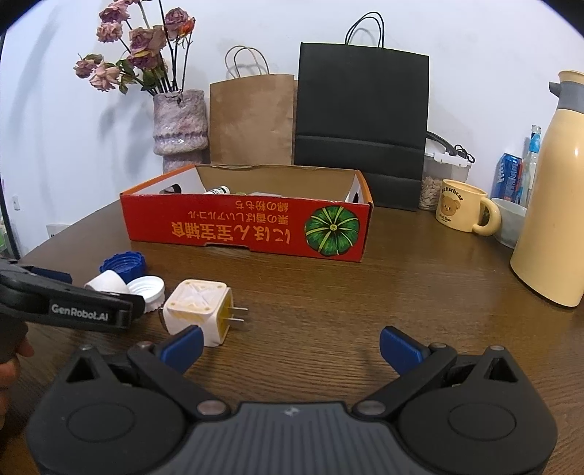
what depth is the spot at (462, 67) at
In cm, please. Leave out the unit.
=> 42
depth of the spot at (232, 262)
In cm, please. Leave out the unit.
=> 30
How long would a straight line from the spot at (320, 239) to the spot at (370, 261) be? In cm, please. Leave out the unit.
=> 7
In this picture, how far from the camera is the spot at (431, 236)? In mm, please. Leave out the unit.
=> 390
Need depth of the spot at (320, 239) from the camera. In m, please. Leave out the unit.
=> 0.30
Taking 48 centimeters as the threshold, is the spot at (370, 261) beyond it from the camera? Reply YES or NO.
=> NO
